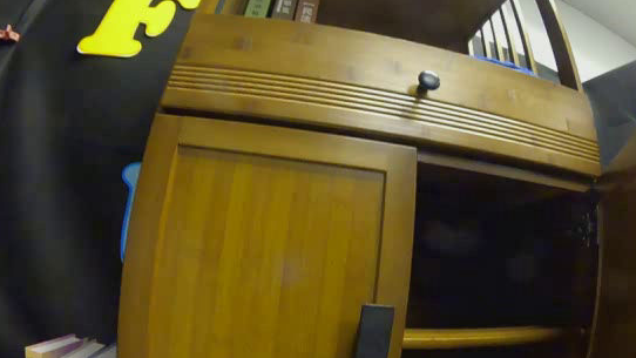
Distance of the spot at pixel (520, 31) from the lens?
25.3 inches
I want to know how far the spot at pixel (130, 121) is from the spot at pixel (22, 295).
20.0 inches
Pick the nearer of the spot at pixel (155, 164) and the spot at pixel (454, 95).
The spot at pixel (155, 164)
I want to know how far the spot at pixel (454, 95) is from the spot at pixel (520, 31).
16.4 inches
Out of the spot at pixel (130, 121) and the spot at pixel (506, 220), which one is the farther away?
The spot at pixel (130, 121)
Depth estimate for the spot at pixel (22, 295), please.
23.0 inches
